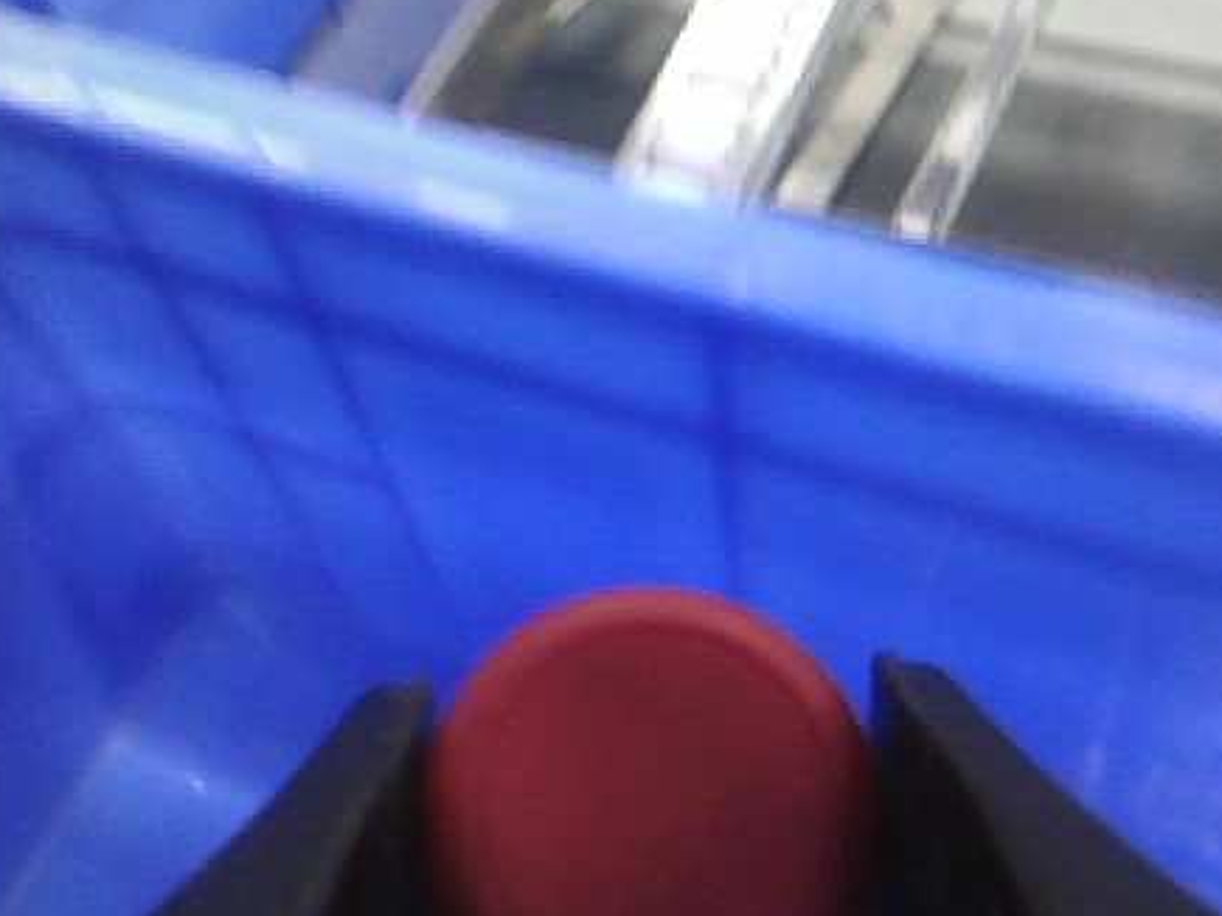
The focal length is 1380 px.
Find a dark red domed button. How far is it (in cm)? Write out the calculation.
Pixel: (655, 796)
Opposite edges: (431, 831), (875, 831)
Apparent span = 875 − 431 = 444 px
Physical span ≈ 3.5 cm
Distance from the camera = focal length × physical span / apparent span = 1380 × 3.5 / 444 = 10.9 cm
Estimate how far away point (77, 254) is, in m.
0.216
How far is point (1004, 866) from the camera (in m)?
0.082
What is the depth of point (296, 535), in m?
0.281
